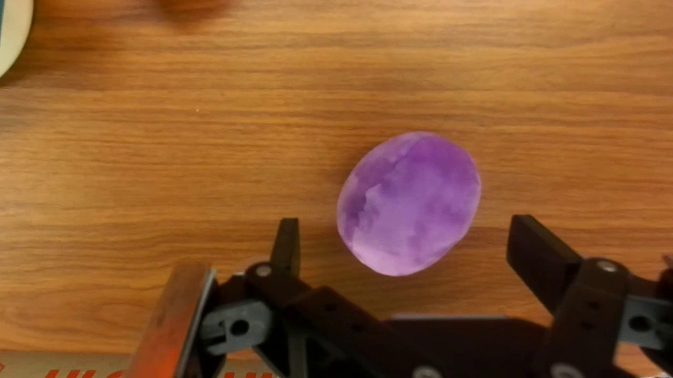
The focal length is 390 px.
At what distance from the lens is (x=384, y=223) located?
6.88 inches

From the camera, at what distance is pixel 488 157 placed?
21.6 cm

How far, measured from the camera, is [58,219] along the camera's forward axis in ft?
0.740

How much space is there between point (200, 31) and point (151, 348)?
16.7 cm

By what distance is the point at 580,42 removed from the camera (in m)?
0.196

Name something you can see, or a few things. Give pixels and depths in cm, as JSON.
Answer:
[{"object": "round purple toy", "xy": [410, 205], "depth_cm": 17.1}]

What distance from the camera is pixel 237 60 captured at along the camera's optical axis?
0.203m

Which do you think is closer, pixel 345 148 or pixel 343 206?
pixel 343 206

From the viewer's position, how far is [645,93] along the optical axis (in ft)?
0.666

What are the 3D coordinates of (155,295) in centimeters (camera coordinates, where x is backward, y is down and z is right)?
(-24.1, 6.5, -11.4)

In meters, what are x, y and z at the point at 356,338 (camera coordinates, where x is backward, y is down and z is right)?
(-0.080, 0.031, 0.004)

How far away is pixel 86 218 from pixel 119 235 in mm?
20

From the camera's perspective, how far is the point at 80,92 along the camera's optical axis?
0.209m

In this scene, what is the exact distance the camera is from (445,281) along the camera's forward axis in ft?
0.786

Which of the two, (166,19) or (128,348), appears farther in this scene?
(128,348)

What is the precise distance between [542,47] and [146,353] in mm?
215

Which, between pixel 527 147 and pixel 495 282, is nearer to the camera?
pixel 527 147

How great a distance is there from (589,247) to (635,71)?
3.97 inches
